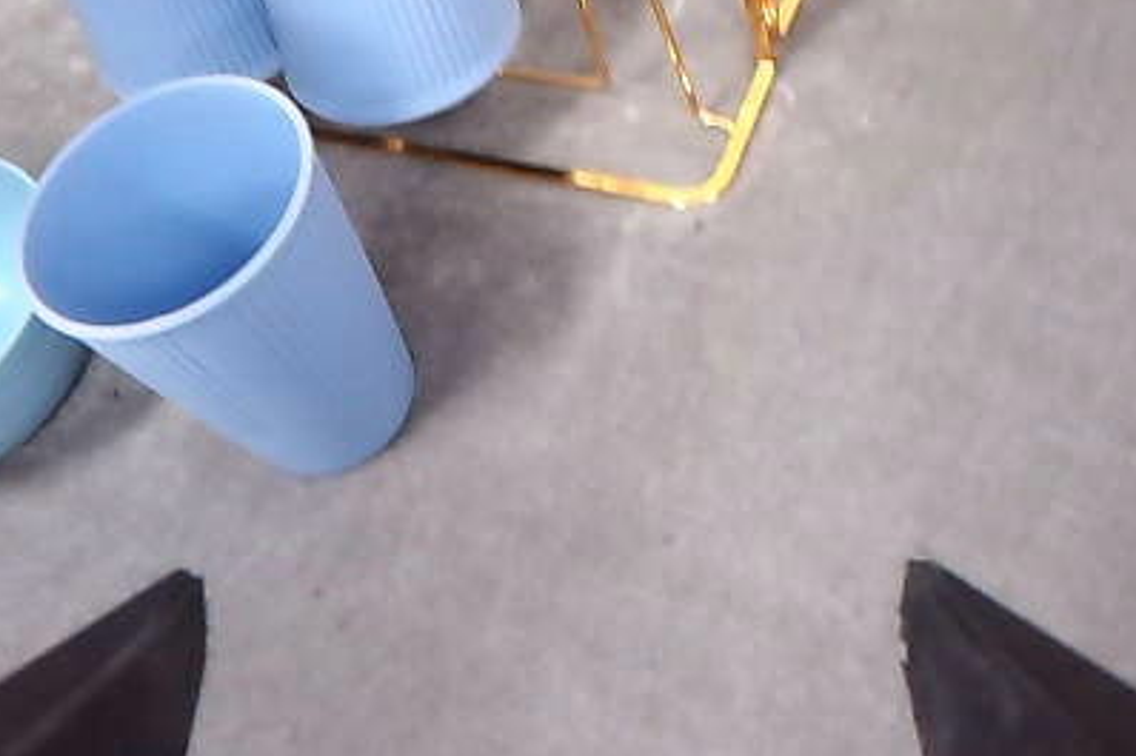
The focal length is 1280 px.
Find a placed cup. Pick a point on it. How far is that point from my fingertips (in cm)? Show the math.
Where the fingertips would meet: at (558, 610), depth ≈ 12.3 cm
Placed cup: at (192, 246), depth ≈ 38.2 cm
Forward = object depth − fingertip depth = 38.2 − 12.3 = 25.9 cm
Right of the fingertips ≈ -10.7 cm
Down from the fingertips ≈ -4.6 cm
Straight-line distance = √(forward² + right² + down²) = √(25.9² + (-10.7)² + (-4.6)²) = 28.4 cm
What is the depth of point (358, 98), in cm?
41.4
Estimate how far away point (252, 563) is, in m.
0.390
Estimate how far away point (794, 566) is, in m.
0.342
